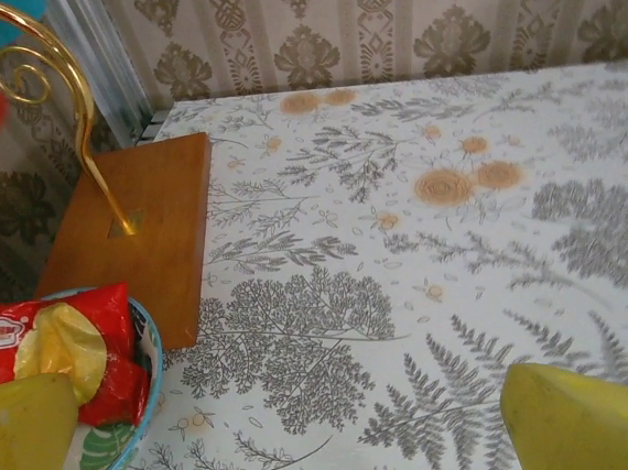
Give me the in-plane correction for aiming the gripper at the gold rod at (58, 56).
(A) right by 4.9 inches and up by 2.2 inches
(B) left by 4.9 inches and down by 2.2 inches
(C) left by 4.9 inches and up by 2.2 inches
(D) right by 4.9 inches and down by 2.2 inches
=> (C) left by 4.9 inches and up by 2.2 inches
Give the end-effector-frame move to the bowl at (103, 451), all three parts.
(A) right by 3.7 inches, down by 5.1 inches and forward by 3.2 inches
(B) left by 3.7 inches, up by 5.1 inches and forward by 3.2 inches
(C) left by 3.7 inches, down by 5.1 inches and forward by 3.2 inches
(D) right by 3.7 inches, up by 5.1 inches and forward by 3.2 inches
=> (C) left by 3.7 inches, down by 5.1 inches and forward by 3.2 inches
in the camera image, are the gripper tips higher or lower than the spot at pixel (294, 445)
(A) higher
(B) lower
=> (A) higher
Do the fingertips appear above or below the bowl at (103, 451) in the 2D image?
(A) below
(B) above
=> (B) above
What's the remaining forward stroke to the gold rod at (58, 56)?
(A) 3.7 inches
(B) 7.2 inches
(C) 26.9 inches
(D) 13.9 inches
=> (B) 7.2 inches
